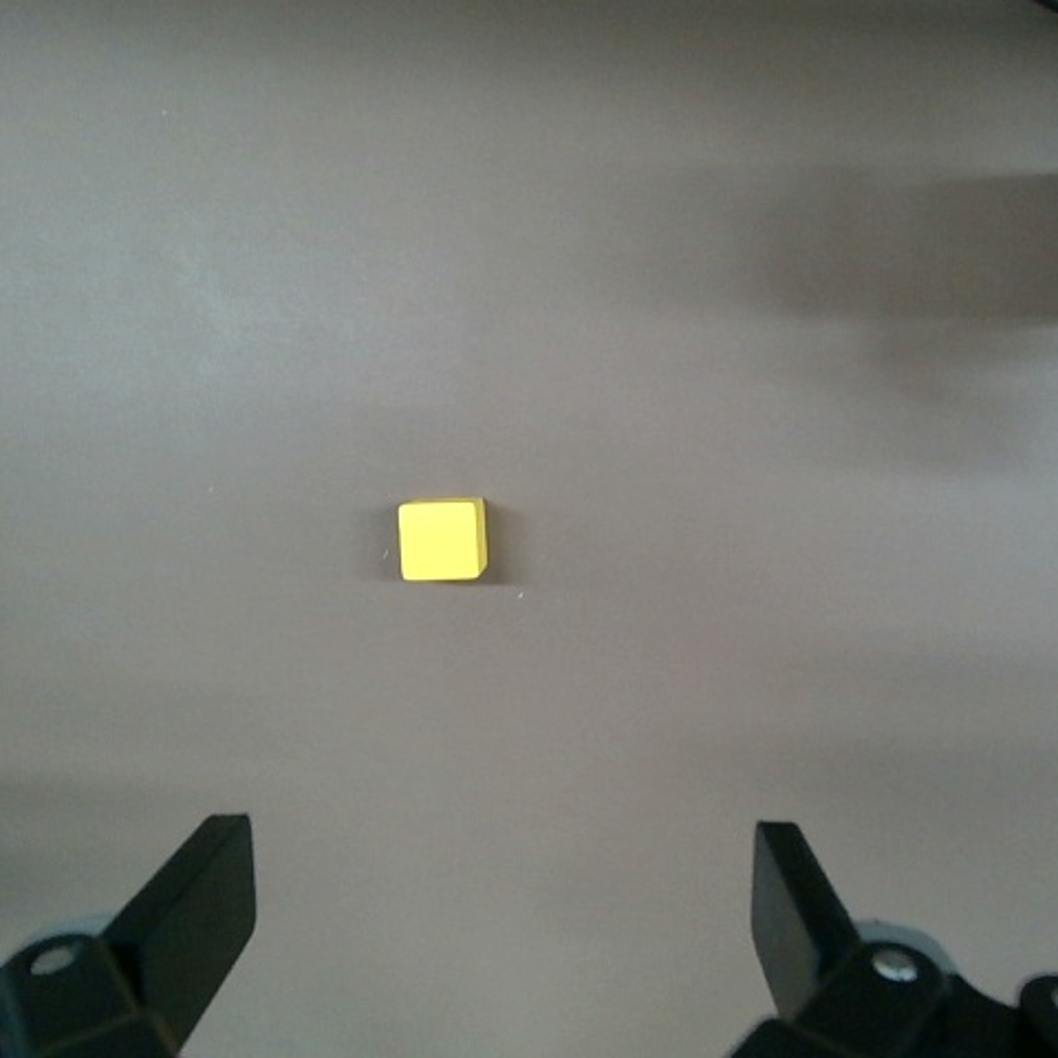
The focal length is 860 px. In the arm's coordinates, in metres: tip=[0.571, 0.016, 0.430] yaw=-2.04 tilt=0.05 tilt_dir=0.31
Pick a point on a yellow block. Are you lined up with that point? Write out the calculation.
Yellow block: at (441, 530)
Where the gripper would land: (569, 569)
Gap right in the image: about -0.079 m
Gap up in the image: about 0.033 m
Image right, in the arm's axes = (cos(yaw), sin(yaw)) = (cos(-2.04), sin(-2.04)) = (-0.452, -0.892)
Image up, in the arm's axes = (-sin(yaw), cos(yaw)) = (0.892, -0.452)
Move = gap right * image right + gap up * image up = -0.079 * (-0.452, -0.892) + 0.033 * (0.892, -0.452) = (0.065, 0.056) m
Target = tip + move = (0.571, 0.016) + (0.065, 0.056) = (0.636, 0.072) m
Distance to move = sqrt(0.065^2 + 0.056^2) = 0.086 m
Lined up (within 0.02 m)? 0.086 >= 0.02, so no
